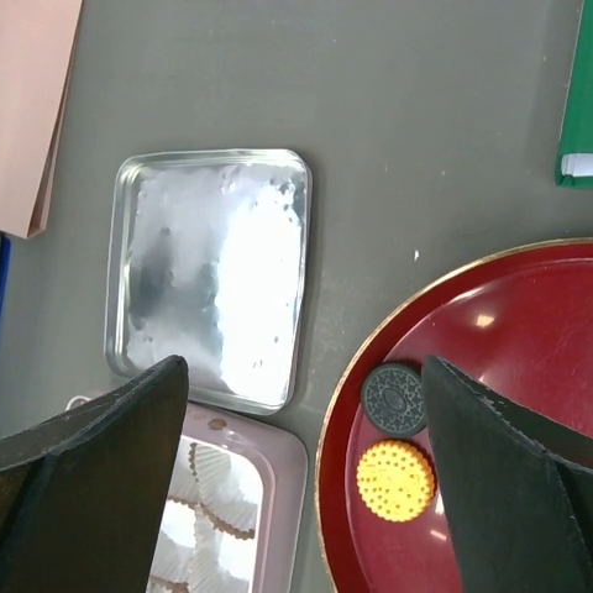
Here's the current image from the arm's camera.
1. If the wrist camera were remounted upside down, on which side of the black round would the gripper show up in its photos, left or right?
Right.
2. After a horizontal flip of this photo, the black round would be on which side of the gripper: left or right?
Left.
